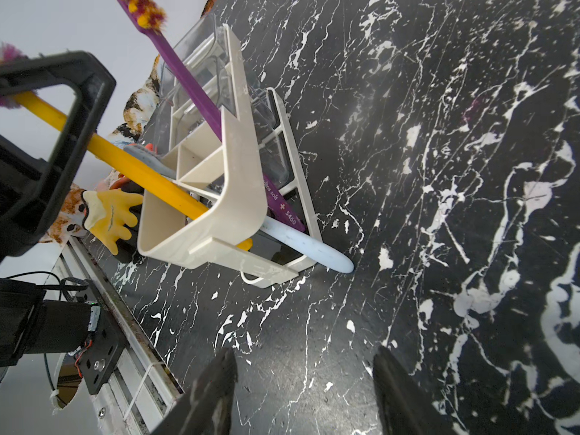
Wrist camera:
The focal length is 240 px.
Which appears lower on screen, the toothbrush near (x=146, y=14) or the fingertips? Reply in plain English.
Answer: In the 2D image, the fingertips appear lower than the toothbrush near (x=146, y=14).
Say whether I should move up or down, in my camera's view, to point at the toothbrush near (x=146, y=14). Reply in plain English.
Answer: From the wrist cam's viewpoint, getting the tool on the toothbrush near (x=146, y=14) means going up.
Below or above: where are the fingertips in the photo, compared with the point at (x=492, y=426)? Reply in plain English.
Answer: The fingertips appear above the point at (x=492, y=426) in the photo.
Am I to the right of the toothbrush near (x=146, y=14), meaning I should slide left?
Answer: Yes
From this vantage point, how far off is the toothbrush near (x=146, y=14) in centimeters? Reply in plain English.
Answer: From the lens, the toothbrush near (x=146, y=14) is about 11.3 centimetres away.
